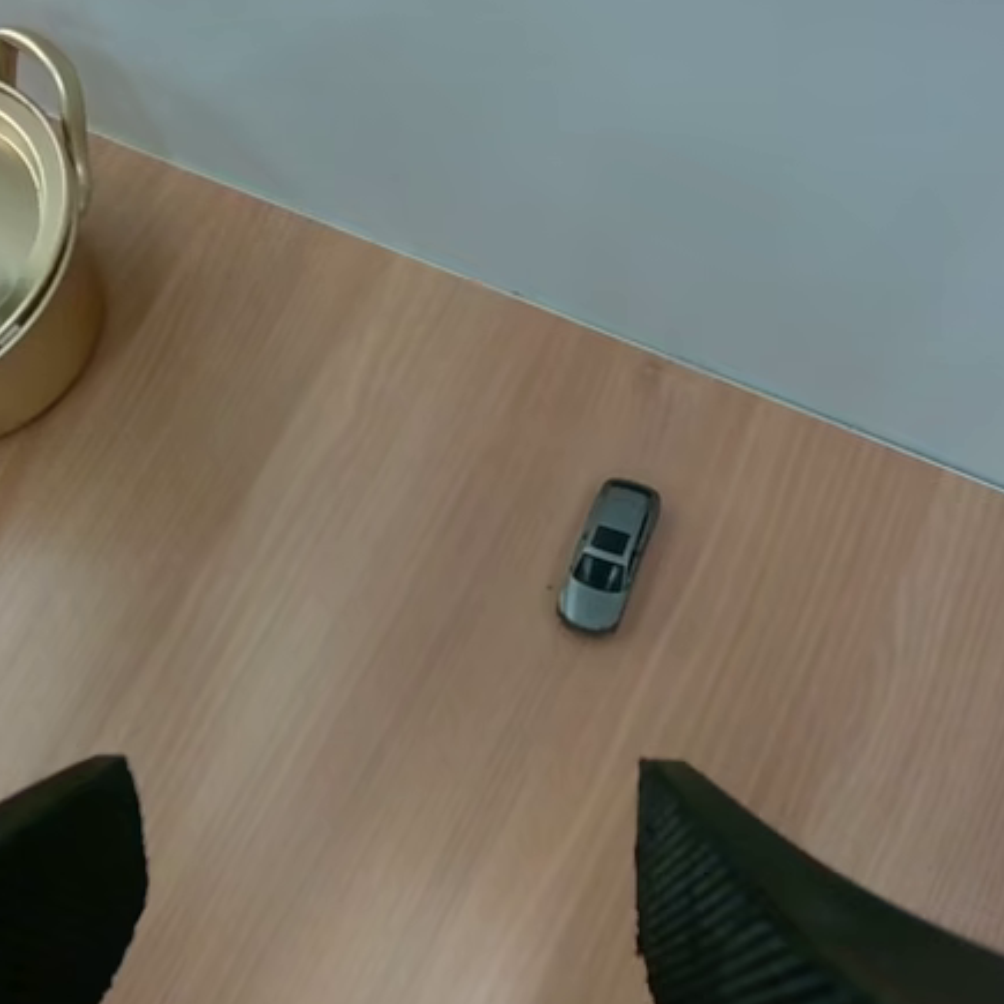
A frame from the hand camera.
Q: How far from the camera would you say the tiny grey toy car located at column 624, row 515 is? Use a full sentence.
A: In camera coordinates, the tiny grey toy car located at column 624, row 515 has a depth of 36.0 cm.
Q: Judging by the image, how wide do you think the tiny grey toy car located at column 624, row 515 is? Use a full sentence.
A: The width of the tiny grey toy car located at column 624, row 515 is 2.5 cm.
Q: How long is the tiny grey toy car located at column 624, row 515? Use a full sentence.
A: The true length of the tiny grey toy car located at column 624, row 515, not its pixel size, is 6.3 cm.
